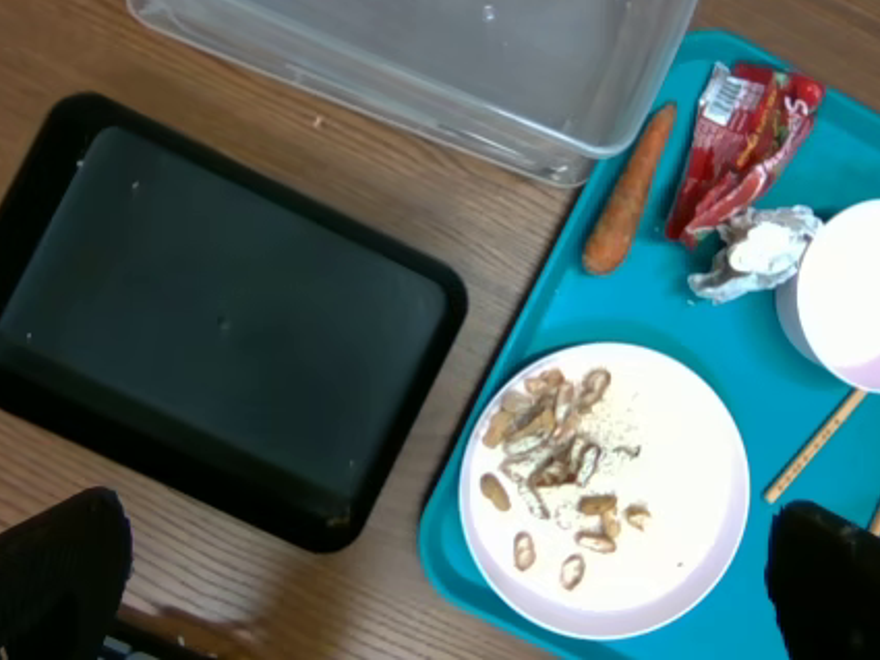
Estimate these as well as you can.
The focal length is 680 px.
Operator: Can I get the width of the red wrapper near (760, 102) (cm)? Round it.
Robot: 6
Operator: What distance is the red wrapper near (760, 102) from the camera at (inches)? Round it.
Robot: 17
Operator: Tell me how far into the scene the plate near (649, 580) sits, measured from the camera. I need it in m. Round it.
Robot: 0.44
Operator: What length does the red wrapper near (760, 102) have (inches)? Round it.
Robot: 5
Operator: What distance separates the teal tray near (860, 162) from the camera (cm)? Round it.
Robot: 46
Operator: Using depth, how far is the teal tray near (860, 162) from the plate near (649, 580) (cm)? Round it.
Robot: 32
